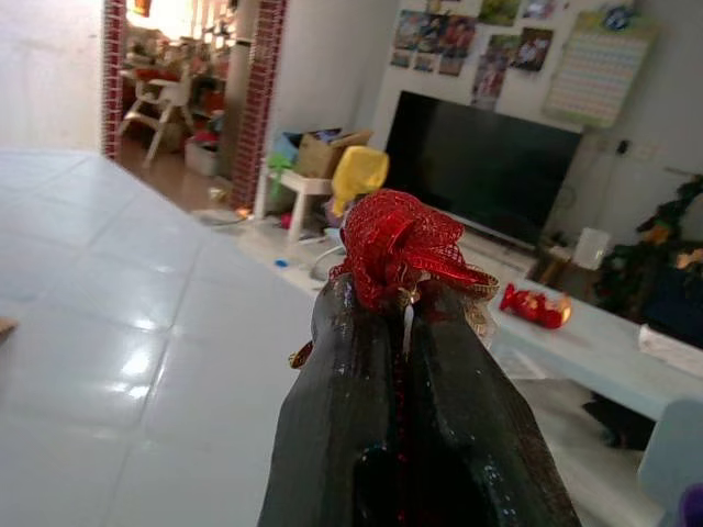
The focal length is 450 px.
the surface at x=521, y=339 depth from viewpoint ... 1106 mm
the surface at x=392, y=317 camera depth ... 83 mm
the surface at x=392, y=317 / the surface at x=122, y=176 distance ... 849 mm
